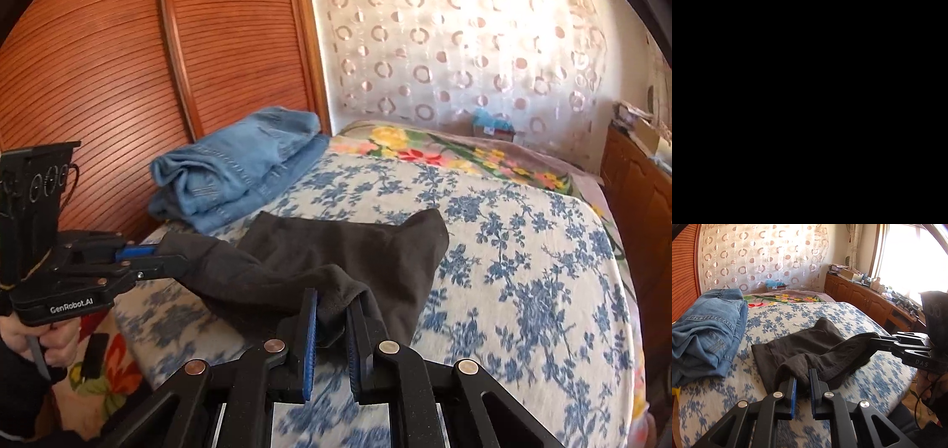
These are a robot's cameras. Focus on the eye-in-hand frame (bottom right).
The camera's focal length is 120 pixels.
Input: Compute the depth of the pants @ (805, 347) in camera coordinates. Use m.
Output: Depth: 0.251 meters.
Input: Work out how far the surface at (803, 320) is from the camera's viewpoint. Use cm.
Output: Estimated at 36.8 centimeters.
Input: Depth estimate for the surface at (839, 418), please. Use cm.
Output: 5.0 centimeters from the camera.
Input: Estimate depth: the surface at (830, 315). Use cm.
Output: The surface at (830, 315) sits about 43.2 centimeters away.
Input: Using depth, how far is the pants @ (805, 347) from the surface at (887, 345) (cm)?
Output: Somewhere around 16.4 centimeters.
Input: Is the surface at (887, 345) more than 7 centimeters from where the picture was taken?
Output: yes
